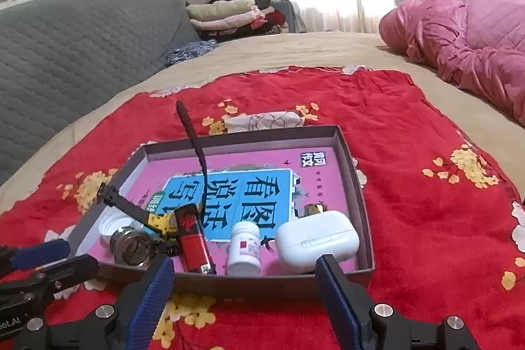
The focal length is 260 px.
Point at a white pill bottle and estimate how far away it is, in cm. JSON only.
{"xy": [245, 239], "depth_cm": 20.6}
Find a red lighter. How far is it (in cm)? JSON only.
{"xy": [196, 256], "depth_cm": 21.2}
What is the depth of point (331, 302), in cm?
9.1
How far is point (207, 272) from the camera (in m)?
0.203
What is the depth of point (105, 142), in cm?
51.9
